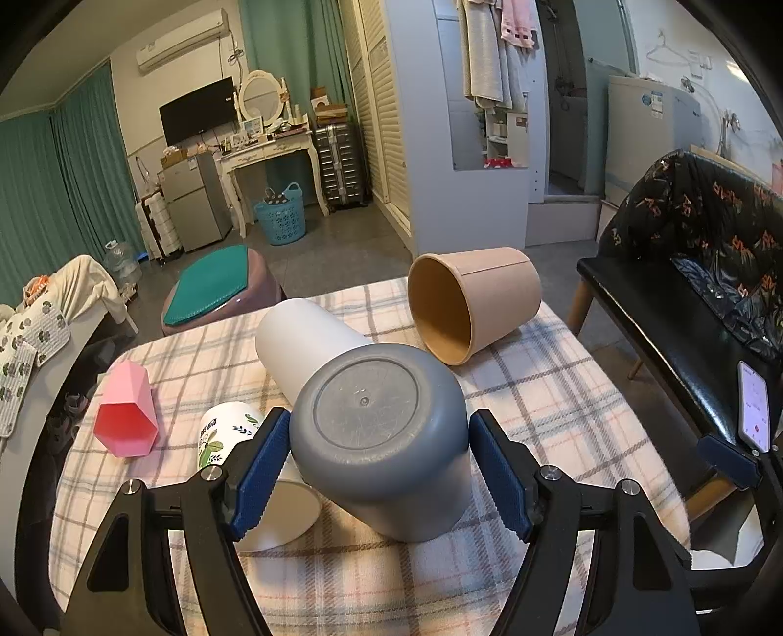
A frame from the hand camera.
A rangefinder aimed at the grey cup at x=382, y=440 accidentally measured the pink cup at x=127, y=416 instead. Is the resulting reading for the grey cup at x=382, y=440 too high or too low?
[a] too high [b] too low
a

If the grey cup at x=382, y=440 is ranked as less distant from the camera than the white cup at x=304, y=342, is that ranking correct or wrong?
[a] wrong [b] correct
b

Which way should the floral cup at x=226, y=434 slide to get farther from the centre of the photo, left or right?
[a] left [b] right
a

Filling the blank in 'the tan cup at x=469, y=307 is to the ___ of the floral cup at x=226, y=434', which word makes it true, left or right?
[a] left [b] right
b

If I tell someone standing where the camera is to look left of the white cup at x=304, y=342 to find the pink cup at x=127, y=416, is that correct advice?
[a] no [b] yes
b

Is the list [the grey cup at x=382, y=440, the pink cup at x=127, y=416] already sorted by image x from largest to smallest, with x growing rightward?
[a] no [b] yes
b

